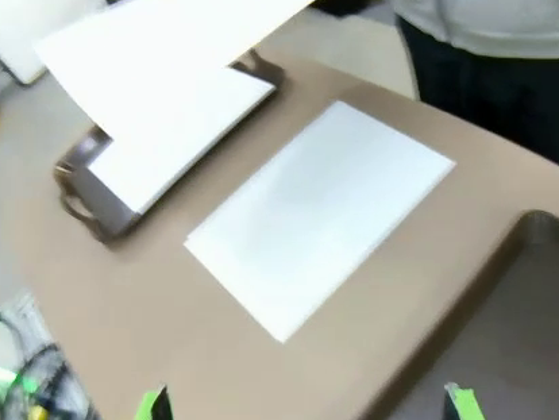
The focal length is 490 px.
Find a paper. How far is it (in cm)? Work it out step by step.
Position in the image: (308, 218)
Opposite edges: (232, 293), (395, 130)
Apparent size = √((395 − 232)² + (293 − 130)²) = 231 px
Actual size ≈ 30.1 cm
Depth = focal length × actual size ÷ apparent size = 490 × 30.1 ÷ 231 = 63.8 cm
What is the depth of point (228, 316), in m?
0.570
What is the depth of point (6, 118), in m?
3.158
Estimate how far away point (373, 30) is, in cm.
219.9
